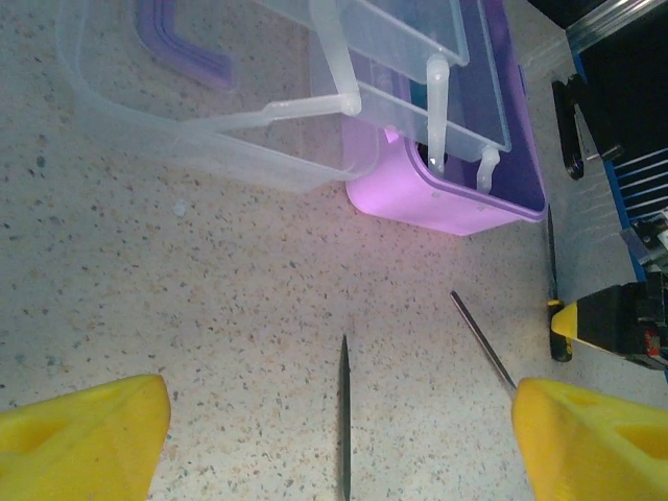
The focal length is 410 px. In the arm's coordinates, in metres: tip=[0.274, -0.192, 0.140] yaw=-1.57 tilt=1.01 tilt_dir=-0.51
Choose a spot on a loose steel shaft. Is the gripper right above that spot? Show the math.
Loose steel shaft: pixel (344, 361)
Where the gripper would land: (173, 399)
Error right in the picture ≈ 0.099 m
Error up in the picture ≈ 0.024 m
Picture right, in the arm's axes = (cos(yaw), sin(yaw)) = (cos(-1.57), sin(-1.57)) = (0.001, -1.000)
Picture up, in the arm's axes = (-sin(yaw), cos(yaw)) = (1.000, 0.001)
Move = error right × picture right + error up × picture up = 0.099 × (0.001, -1.000) + 0.024 × (1.000, 0.001) = (0.024, -0.099) m
New position = tip + move = (0.274, -0.192) + (0.024, -0.099) = (0.298, -0.291) m
Distance to move = √(0.024² + (-0.099)²) = 0.102 m
Lined up (within 0.02 m)? 0.102 ≥ 0.02, so no
